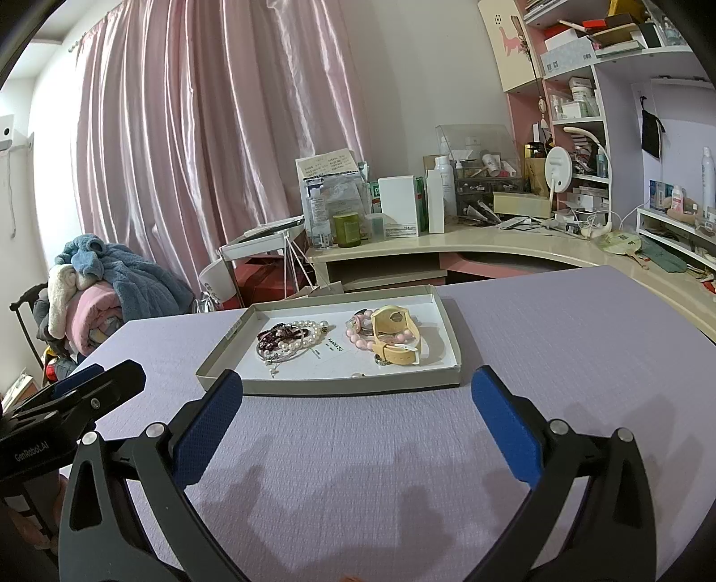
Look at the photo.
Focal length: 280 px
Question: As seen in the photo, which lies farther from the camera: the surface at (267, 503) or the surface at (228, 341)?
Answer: the surface at (228, 341)

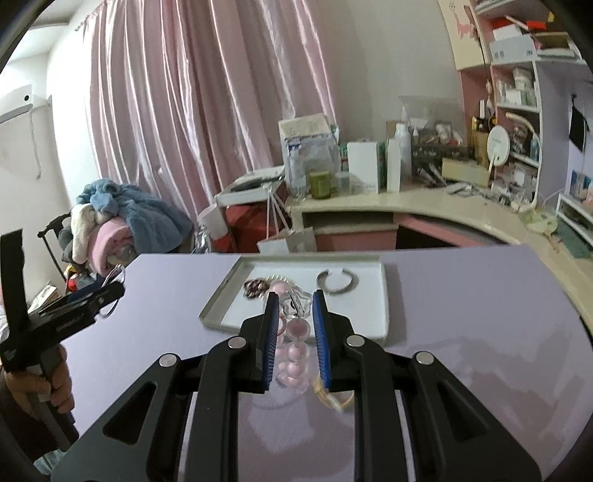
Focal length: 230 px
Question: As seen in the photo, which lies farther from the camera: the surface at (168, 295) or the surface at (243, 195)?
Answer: the surface at (243, 195)

